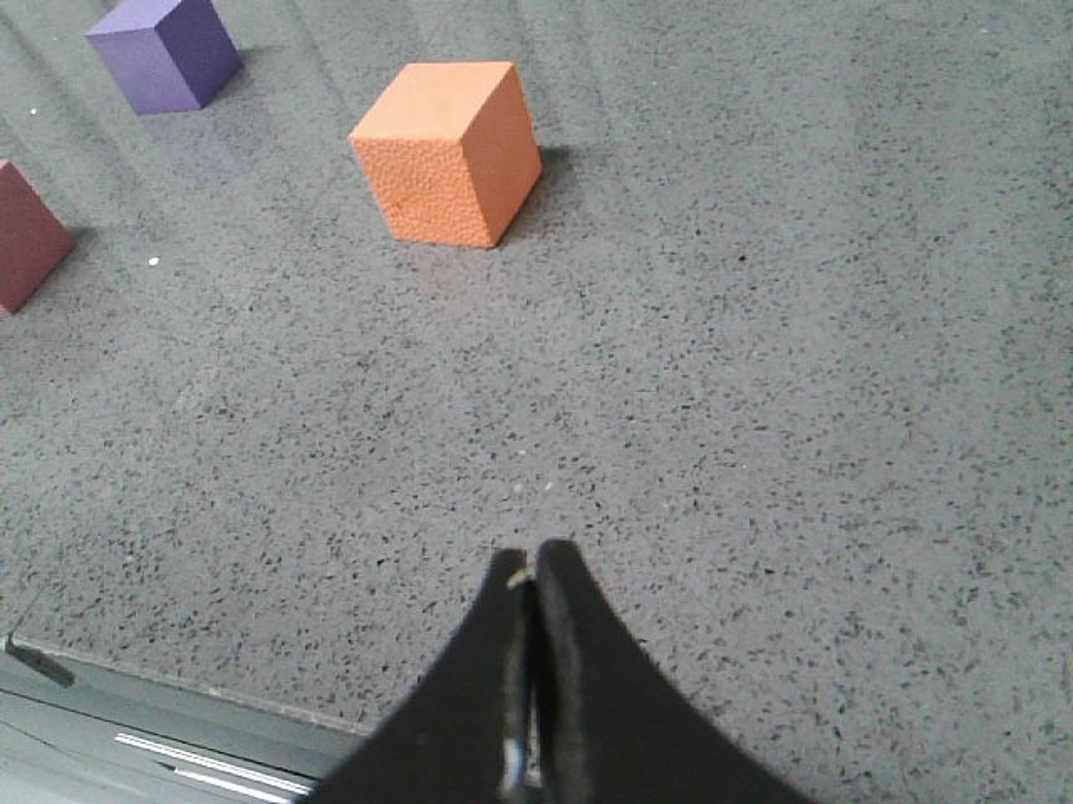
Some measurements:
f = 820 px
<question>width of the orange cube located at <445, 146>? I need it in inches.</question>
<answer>3.5 inches.</answer>
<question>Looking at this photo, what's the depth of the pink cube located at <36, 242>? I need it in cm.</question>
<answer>45.6 centimeters.</answer>
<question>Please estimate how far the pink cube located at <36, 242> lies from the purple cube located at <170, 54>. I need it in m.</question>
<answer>0.166 meters.</answer>
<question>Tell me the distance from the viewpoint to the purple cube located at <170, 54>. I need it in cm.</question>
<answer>54.3 centimeters.</answer>
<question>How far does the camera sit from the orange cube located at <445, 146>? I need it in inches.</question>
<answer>14.0 inches.</answer>
